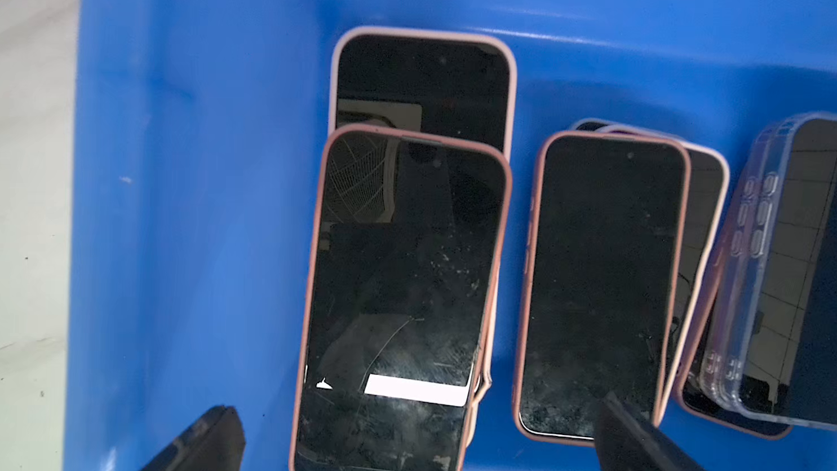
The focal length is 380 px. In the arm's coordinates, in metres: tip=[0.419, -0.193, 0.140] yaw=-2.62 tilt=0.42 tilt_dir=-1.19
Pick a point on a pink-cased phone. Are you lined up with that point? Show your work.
Pink-cased phone: pixel (397, 321)
Spot straight below the gripper: (393, 329)
Offset right in the picture ≈ 0.002 m
Offset up in the picture ≈ 0.003 m
Picture right, in the arm's axes = (cos(yaw), sin(yaw)) = (cos(-2.62), sin(-2.62)) = (-0.867, -0.498)
Picture up, in the arm's axes = (-sin(yaw), cos(yaw)) = (0.498, -0.867)
Move = offset right × picture right + offset up × picture up = 0.002 × (-0.867, -0.498) + 0.003 × (0.498, -0.867) = (0.000, -0.004) m
Goal = tip + move = (0.419, -0.193) + (0.000, -0.004) = (0.419, -0.197) m
Distance to move = √(0.000² + (-0.004)²) = 0.004 m
Lined up (within 0.02 m)? 0.004 < 0.02, so yes
